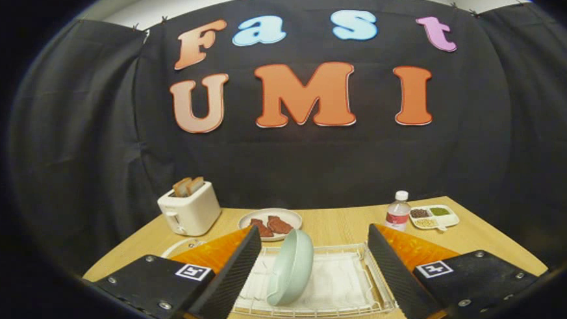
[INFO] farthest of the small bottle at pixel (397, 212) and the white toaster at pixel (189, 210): the white toaster
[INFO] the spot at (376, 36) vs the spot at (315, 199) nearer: the spot at (376, 36)
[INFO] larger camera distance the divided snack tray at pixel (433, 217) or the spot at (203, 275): the divided snack tray at pixel (433, 217)
